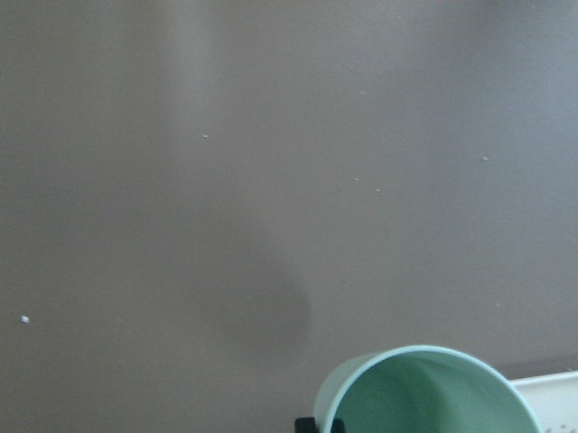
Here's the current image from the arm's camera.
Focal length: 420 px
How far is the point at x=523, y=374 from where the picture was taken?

29.1cm from the camera.

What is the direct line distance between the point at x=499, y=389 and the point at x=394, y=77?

21.8cm

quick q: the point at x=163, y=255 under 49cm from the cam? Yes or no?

yes

